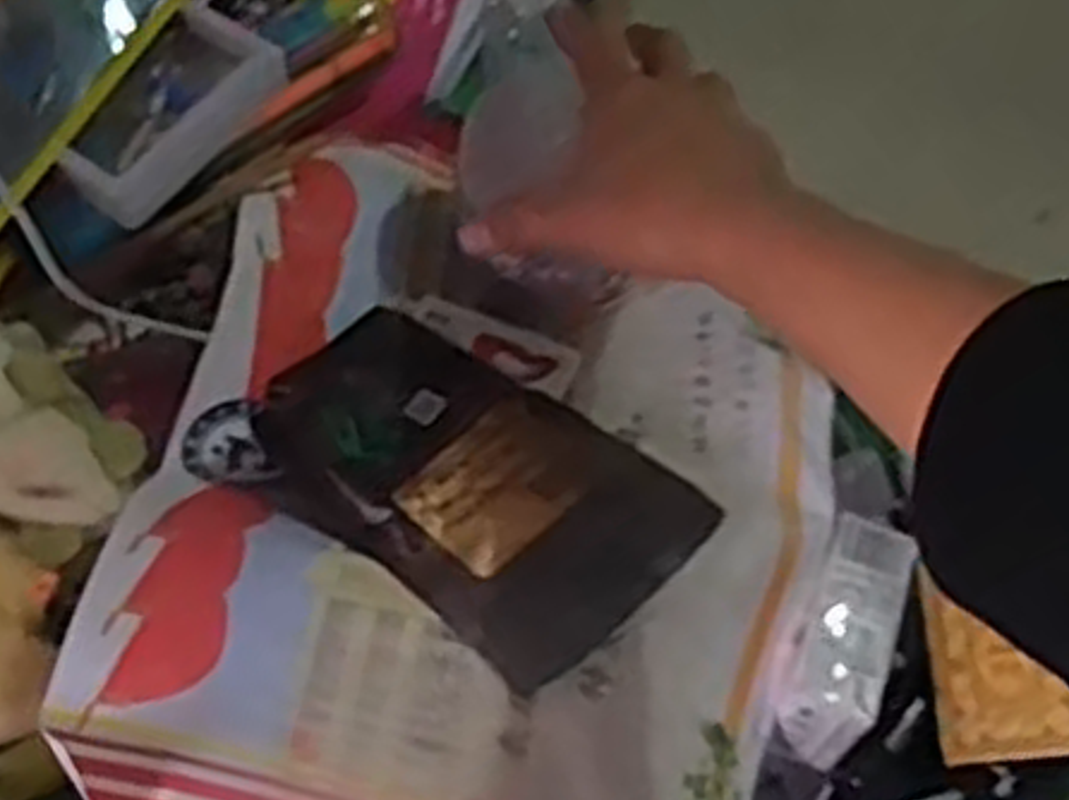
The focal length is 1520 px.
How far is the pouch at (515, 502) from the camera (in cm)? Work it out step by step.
Endpoints: (314, 351), (638, 613)
Physical size ≈ 14.9 cm
Size in the image = √((638 - 314)² + (613 - 351)²) = 417 px
Depth = focal length × physical size / size in the image = 1520 × 14.9 / 417 = 54.3 cm
